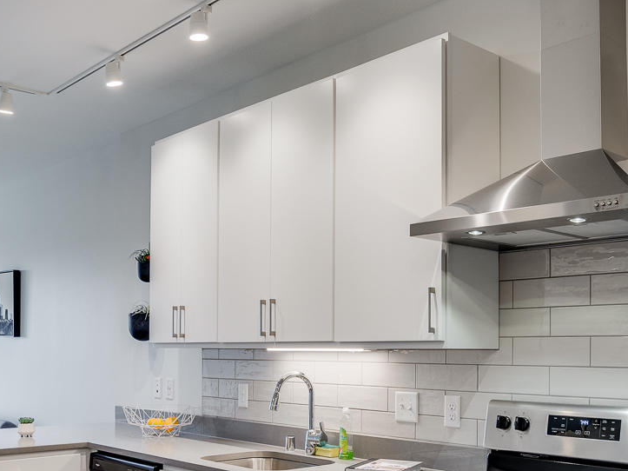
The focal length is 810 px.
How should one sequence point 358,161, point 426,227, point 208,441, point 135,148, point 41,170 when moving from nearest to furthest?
point 426,227
point 358,161
point 208,441
point 135,148
point 41,170

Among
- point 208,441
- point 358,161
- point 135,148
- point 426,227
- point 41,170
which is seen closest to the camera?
point 426,227

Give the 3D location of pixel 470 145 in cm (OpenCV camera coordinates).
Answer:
(52, -29, 275)

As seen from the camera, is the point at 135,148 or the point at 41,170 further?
the point at 41,170

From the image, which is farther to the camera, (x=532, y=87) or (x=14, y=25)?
(x=14, y=25)

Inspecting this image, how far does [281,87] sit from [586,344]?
1997mm

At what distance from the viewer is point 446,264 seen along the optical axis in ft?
8.54

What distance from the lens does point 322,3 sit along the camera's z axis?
127 inches

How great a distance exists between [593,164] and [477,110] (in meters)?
0.58

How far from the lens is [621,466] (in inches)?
91.9

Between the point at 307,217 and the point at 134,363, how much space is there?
80.1 inches

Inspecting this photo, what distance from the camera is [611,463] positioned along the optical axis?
235 cm

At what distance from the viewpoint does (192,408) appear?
4248mm

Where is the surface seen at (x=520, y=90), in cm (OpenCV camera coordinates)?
(71, -48, 285)

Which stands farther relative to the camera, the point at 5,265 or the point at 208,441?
the point at 5,265

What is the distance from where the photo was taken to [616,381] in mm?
2469

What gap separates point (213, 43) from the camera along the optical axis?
3.62 meters

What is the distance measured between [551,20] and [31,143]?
3681 mm

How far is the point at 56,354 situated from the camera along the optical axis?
5.53 metres

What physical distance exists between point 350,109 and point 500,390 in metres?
1.14

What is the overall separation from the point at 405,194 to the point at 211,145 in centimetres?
123

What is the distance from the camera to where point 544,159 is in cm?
250

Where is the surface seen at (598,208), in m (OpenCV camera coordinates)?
(0.72, -0.06, 2.07)
